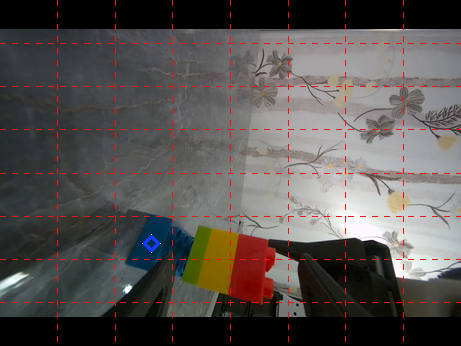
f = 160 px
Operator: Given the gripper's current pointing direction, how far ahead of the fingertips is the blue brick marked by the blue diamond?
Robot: 1.3 cm.
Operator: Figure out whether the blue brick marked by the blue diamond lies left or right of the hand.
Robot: From what I can see, left.
